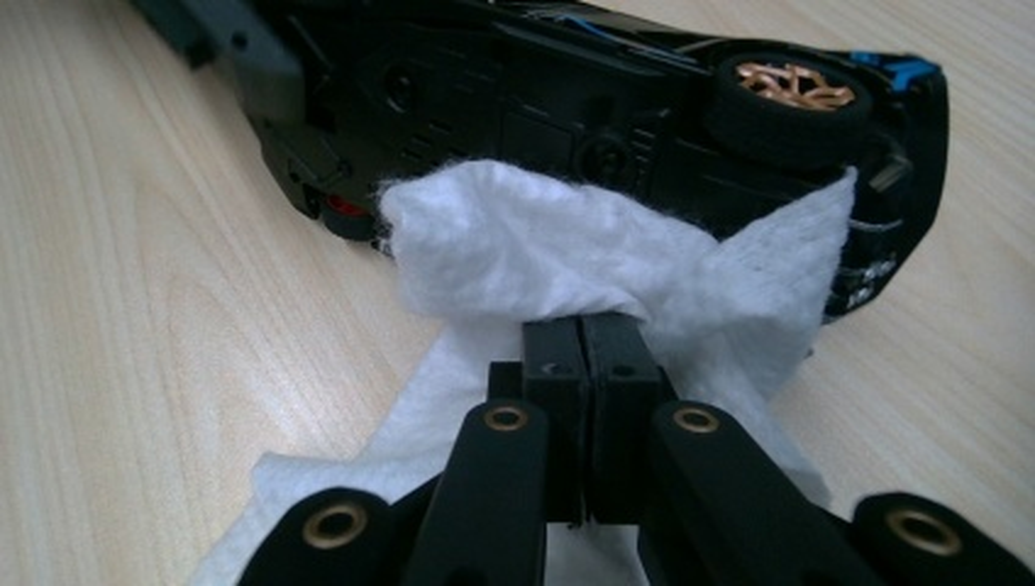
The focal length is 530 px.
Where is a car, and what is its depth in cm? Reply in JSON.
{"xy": [706, 123], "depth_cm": 7.7}
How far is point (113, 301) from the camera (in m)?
0.144
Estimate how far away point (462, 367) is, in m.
0.107
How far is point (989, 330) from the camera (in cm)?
12.8
